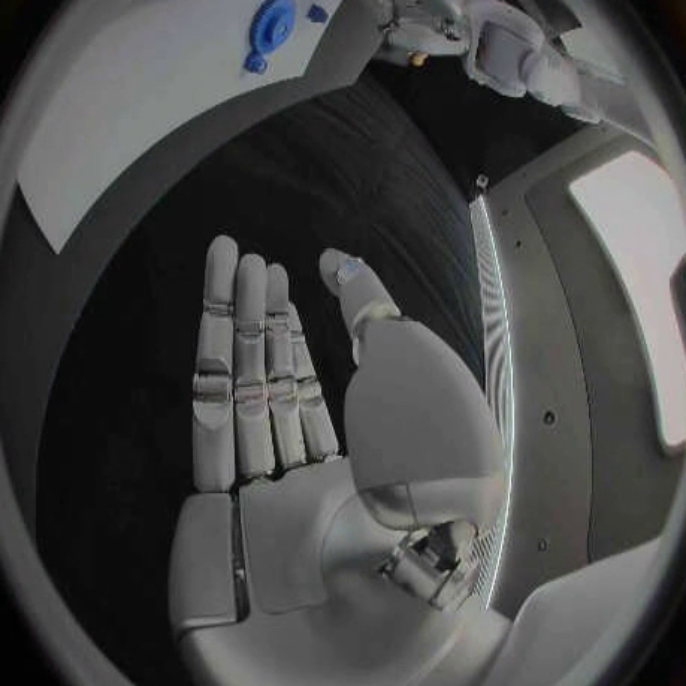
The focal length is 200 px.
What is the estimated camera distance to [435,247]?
1.23 metres

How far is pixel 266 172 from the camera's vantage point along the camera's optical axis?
24.60 inches

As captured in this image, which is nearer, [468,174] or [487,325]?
[487,325]

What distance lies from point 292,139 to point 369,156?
55.1 centimetres

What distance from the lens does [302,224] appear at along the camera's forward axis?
0.67m

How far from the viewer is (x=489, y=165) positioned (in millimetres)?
1902

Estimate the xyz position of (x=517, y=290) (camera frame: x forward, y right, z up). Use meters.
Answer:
(1.483, 1.690, 0.404)

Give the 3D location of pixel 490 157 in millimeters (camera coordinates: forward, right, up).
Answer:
(1819, 1995, 1994)

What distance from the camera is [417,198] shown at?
1.27m

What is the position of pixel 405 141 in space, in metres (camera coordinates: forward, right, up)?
(1.521, 0.613, 1.569)

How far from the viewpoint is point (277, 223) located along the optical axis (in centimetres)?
60.9

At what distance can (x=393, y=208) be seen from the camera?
1037mm

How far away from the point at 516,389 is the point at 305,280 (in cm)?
170.0

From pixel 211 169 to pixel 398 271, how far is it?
0.85 m

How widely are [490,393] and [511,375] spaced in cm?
35.9

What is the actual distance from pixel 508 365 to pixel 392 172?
5.013ft

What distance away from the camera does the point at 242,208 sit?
0.55m

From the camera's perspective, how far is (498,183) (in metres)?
2.00

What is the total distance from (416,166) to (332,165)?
1083 mm

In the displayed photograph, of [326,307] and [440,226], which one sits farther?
[440,226]

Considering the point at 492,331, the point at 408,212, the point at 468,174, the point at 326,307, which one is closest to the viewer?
the point at 326,307

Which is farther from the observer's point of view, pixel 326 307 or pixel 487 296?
pixel 487 296

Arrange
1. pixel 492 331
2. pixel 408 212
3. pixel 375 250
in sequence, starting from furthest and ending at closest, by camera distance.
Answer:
pixel 492 331
pixel 408 212
pixel 375 250
